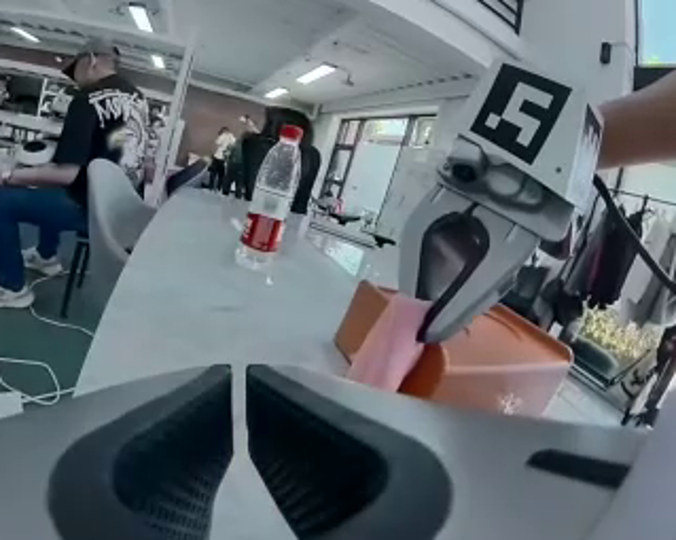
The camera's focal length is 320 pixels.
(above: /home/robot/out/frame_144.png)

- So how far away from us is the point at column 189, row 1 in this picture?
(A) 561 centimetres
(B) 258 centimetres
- B
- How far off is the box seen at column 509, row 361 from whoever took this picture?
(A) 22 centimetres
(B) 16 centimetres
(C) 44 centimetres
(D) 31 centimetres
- D
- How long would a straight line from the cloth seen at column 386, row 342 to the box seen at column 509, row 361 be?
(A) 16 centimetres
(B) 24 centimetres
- A
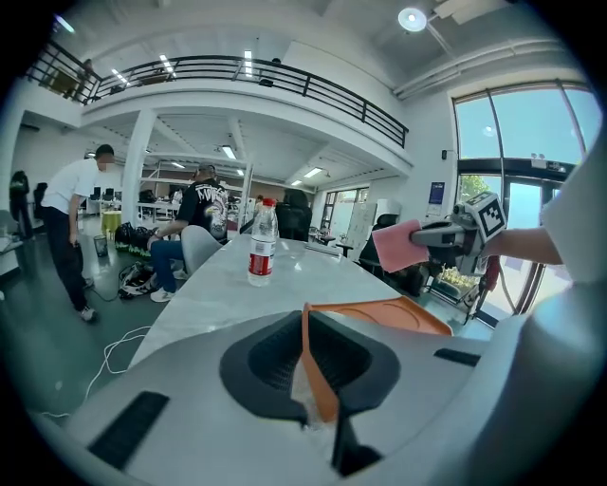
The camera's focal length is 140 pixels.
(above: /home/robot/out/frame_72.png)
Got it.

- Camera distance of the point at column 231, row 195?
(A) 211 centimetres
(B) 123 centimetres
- A
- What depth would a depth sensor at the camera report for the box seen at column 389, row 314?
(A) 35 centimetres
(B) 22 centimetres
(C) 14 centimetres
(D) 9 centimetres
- B
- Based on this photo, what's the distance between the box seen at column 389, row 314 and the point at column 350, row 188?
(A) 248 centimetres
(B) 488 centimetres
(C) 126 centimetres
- B
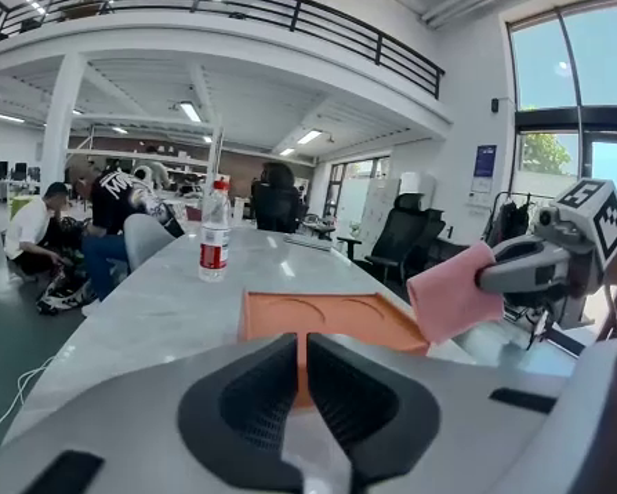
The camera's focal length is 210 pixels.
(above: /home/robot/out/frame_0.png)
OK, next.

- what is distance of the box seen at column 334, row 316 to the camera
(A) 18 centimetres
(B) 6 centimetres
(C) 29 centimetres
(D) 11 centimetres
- C
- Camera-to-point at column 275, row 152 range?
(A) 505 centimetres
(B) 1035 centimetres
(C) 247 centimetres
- A
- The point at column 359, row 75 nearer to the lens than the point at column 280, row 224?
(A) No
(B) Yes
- A
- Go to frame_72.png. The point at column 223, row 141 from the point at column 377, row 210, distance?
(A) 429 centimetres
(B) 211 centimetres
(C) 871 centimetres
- A
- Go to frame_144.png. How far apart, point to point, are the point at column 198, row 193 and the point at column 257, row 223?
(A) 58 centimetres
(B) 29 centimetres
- A
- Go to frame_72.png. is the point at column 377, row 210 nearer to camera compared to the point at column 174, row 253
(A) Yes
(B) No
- B
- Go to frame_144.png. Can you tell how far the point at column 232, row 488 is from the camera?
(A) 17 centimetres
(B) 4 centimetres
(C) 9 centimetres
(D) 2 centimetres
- A
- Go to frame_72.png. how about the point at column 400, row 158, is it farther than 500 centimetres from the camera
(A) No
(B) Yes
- A
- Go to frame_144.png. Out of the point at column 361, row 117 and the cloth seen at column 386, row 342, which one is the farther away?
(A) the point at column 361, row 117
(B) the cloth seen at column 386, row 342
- A
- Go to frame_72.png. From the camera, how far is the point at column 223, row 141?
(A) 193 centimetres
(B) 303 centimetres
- B
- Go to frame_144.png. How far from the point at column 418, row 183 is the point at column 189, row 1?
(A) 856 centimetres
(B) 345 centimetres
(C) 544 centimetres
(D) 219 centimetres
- B
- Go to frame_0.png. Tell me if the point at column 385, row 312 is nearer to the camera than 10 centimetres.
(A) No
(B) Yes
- A
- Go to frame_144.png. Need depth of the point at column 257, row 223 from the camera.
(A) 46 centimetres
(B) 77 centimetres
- A
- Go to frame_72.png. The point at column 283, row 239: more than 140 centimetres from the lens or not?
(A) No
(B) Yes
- A
